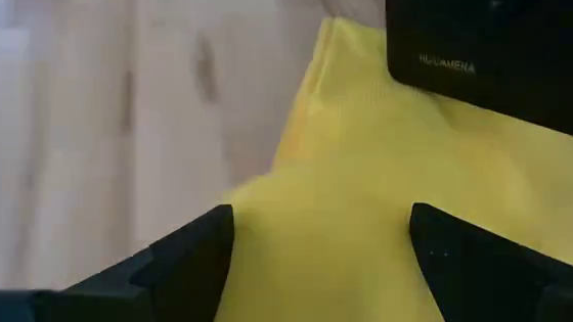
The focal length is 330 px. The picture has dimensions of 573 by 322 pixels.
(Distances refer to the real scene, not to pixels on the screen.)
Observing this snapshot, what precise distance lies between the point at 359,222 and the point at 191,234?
61 mm

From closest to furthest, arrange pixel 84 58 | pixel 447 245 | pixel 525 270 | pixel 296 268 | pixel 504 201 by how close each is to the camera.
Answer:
1. pixel 525 270
2. pixel 447 245
3. pixel 296 268
4. pixel 504 201
5. pixel 84 58

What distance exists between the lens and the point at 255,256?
0.110m

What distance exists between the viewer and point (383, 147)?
0.139 meters

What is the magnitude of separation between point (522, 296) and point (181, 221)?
0.121 metres

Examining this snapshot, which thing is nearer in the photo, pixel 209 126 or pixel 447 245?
pixel 447 245

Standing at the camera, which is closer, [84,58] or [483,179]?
[483,179]

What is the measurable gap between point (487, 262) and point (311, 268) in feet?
0.180

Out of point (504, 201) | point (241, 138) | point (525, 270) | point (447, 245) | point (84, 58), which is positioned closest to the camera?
point (525, 270)

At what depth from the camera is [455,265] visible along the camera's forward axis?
8.1 cm

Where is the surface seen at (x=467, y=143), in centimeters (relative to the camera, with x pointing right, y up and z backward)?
(7.9, 0.8, -14.3)

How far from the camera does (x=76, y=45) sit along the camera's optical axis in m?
0.201

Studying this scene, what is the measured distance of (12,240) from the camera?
0.143m

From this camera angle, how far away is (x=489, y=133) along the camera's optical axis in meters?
0.147

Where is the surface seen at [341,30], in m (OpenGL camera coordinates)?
(0.030, 0.072, -0.181)

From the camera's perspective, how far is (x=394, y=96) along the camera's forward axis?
15.6cm

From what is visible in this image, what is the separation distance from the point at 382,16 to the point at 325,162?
11.5 centimetres

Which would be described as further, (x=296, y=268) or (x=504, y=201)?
(x=504, y=201)

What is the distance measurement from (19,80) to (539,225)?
0.268 meters

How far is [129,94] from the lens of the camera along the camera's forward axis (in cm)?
17.9

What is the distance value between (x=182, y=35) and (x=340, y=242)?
0.512ft

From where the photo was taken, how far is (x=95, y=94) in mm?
181

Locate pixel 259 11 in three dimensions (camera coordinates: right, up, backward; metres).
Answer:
(-0.017, 0.092, -0.205)
